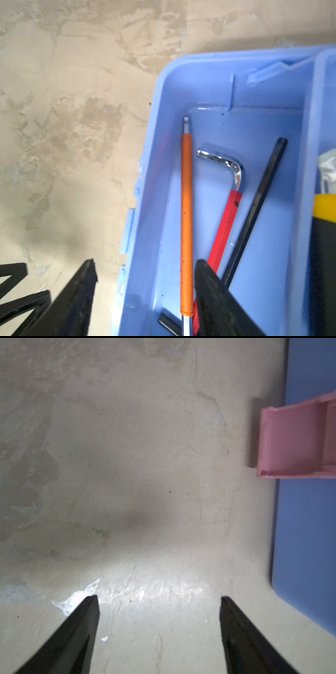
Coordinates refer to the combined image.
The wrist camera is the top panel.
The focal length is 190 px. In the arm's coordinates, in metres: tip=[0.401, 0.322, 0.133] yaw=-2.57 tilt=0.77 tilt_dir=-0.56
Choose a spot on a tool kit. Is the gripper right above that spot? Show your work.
Tool kit: at (257, 76)
Spot straight below the gripper: (182, 241)
Gap right in the image ~ 0.070 m
Gap up in the image ~ 0.117 m
Image right, in the arm's axes = (cos(yaw), sin(yaw)) = (cos(-2.57), sin(-2.57)) = (-0.841, -0.541)
Image up, in the arm's axes = (-sin(yaw), cos(yaw)) = (0.541, -0.841)
Move = gap right * image right + gap up * image up = 0.070 * (-0.841, -0.541) + 0.117 * (0.541, -0.841) = (0.004, -0.136) m
Goal = tip + move = (0.401, 0.322) + (0.004, -0.136) = (0.405, 0.186) m
Distance to move = sqrt(0.004**2 + (-0.136)**2) = 0.136 m
Lined up (within 0.02 m)? 0.136 >= 0.02, so no
